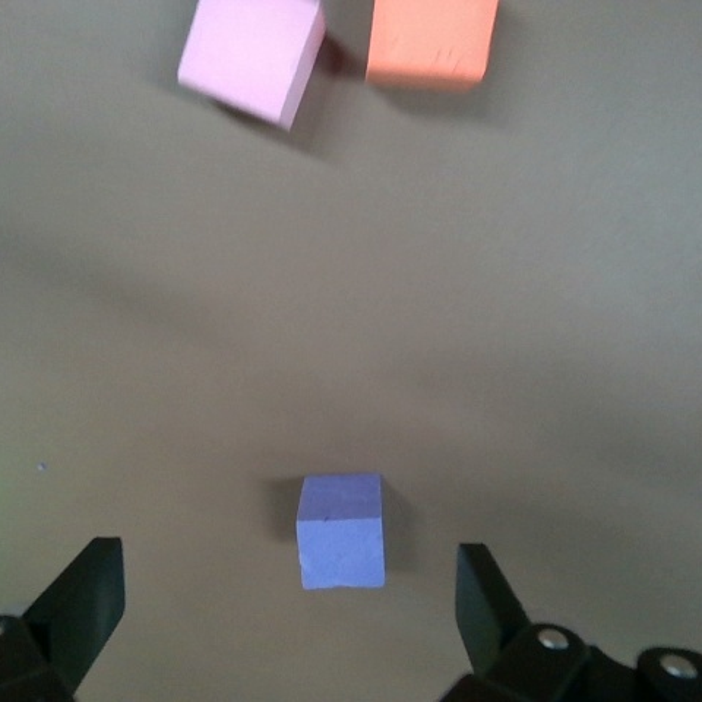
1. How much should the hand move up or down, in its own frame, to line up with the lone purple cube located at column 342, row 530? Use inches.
down: 3.0 inches
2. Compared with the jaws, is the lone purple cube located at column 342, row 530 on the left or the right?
right
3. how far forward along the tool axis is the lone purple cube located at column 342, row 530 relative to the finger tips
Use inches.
8.6 inches
